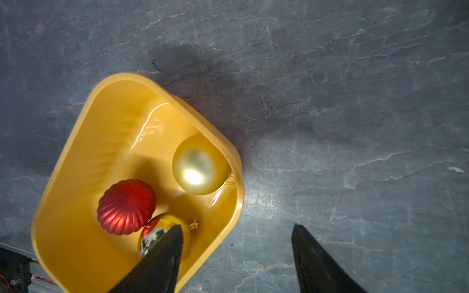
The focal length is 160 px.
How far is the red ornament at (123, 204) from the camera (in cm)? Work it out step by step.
Real size ≈ 5.5 cm
Opposite edges: (106, 190), (146, 223)
Size in pixels = √((146 − 106)² + (223 − 190)²) = 52 px
Distance from the camera = focal length × real size / size in pixels = 160 × 5.5 / 52 = 16.9 cm
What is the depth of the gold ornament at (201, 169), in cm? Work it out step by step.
Real size ≈ 5.4 cm
Opposite edges: (178, 146), (219, 187)
Size in pixels = √((219 − 178)² + (187 − 146)²) = 58 px
Distance from the camera = focal length × real size / size in pixels = 160 × 5.4 / 58 = 14.9 cm
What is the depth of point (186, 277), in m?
0.150
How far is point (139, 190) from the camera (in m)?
0.190
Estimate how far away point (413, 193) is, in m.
0.168
